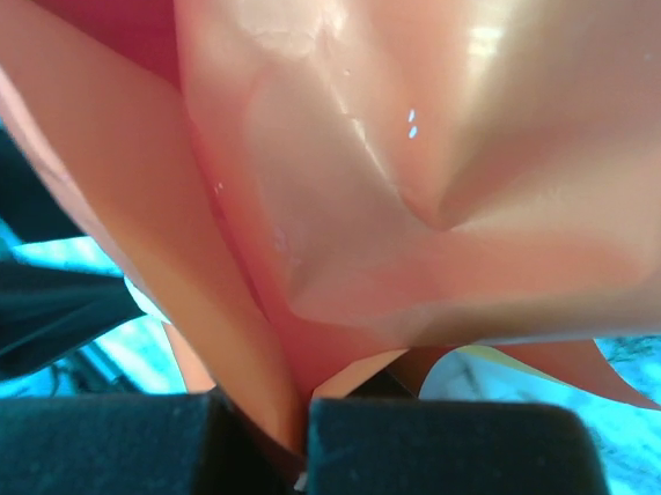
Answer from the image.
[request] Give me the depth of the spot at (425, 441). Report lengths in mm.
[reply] roughly 31 millimeters
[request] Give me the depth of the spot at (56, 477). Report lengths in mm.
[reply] roughly 30 millimeters
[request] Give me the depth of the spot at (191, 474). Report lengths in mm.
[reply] roughly 32 millimeters
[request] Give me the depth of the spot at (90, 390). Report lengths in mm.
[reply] roughly 483 millimeters
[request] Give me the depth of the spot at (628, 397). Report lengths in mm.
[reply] roughly 140 millimeters
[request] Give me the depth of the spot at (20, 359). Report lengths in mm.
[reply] roughly 190 millimeters
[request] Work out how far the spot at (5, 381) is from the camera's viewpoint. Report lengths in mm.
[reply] roughly 187 millimeters
